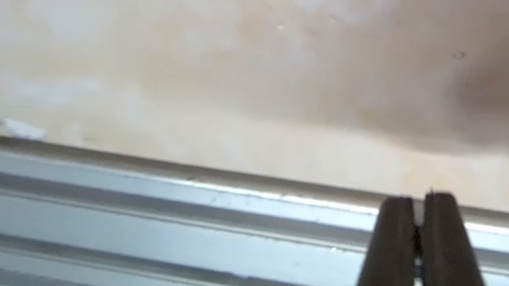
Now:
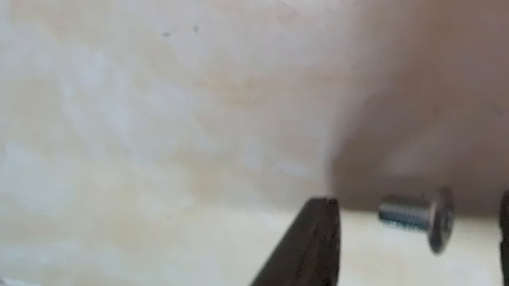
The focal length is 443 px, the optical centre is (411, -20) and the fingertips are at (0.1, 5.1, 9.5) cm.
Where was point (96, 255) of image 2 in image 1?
[116, 98]
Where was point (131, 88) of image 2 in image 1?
out of view
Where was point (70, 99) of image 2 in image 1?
out of view
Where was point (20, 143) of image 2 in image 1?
out of view
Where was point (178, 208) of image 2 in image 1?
[219, 50]
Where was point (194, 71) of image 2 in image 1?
out of view
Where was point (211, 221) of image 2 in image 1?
[249, 68]
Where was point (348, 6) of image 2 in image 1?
out of view
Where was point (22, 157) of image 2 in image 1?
out of view
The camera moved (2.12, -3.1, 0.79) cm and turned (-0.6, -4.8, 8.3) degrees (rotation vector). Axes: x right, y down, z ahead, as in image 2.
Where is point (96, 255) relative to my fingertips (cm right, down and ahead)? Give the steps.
In image 1: (116, 98)
Lens distortion: small, but non-square pixels can throw off triangulation
Depth ≈ 12.3 cm
Right of the camera ≈ -8.8 cm
Down from the camera ≈ 7.2 cm
From the fingertips = (right, down, depth) - fingertips = (-8.8, 7.2, 12.3) - (0.1, 5.1, 9.5) = (-8.9, 2.1, 2.8) cm
Between the fingers? no
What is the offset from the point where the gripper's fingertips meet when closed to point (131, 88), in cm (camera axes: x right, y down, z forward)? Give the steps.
In image 1: out of view, so can't triangulate
Depth ≈ 9.5 cm
Right of the camera = (x - centre x) × depth / focal length = (131 - 411) × 9.5 / 443 = -6.0 cm
Down from the camera = (y - centre y) × depth / focal length = (88 - (-20)) × 9.5 / 443 = 2.3 cm
From the fingertips = (right, down, depth) - fingertips = (-6.0, 2.3, 9.5) - (0.1, 5.1, 9.5) = (-6.1, -2.8, 0.0) cm
Between the fingers? no
